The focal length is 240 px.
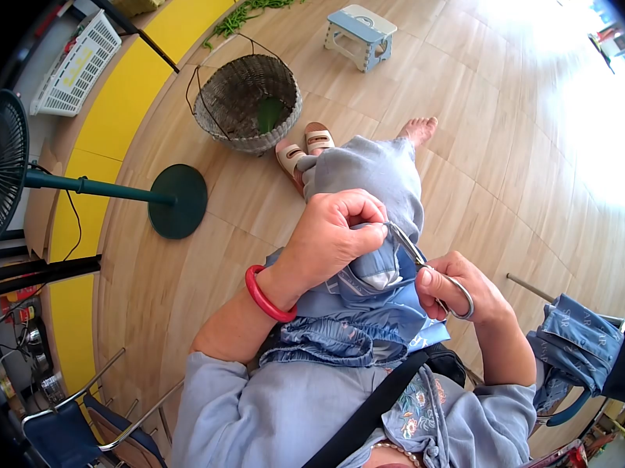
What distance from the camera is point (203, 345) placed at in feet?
0.87

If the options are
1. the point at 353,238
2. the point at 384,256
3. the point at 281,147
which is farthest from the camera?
the point at 281,147

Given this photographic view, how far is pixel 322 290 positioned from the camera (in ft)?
0.91

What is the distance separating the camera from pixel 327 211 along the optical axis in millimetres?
203

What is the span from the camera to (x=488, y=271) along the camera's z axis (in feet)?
2.67

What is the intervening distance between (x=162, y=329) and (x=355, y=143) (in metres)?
1.12

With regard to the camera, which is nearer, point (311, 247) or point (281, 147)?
point (311, 247)

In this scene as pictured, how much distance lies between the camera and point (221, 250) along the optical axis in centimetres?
87.8

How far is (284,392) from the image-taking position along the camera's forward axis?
8.02 inches

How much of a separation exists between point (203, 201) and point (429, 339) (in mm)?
857

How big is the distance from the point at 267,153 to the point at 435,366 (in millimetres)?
834

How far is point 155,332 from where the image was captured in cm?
91.1

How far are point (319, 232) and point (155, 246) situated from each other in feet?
3.25

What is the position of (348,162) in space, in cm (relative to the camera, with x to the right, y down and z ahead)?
(4.3, -8.8, 28.1)

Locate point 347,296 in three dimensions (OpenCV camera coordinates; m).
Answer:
(0.039, 0.070, 0.259)

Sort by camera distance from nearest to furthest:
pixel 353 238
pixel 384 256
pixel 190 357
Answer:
pixel 353 238, pixel 384 256, pixel 190 357

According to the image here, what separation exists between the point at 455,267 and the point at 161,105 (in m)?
1.33

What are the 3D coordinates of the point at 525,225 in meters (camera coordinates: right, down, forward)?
(0.994, -0.060, 0.793)

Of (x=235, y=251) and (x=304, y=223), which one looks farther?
(x=235, y=251)

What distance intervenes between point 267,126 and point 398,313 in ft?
2.65

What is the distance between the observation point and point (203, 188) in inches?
33.41

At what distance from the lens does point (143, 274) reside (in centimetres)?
91.7

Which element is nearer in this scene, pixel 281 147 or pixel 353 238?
pixel 353 238
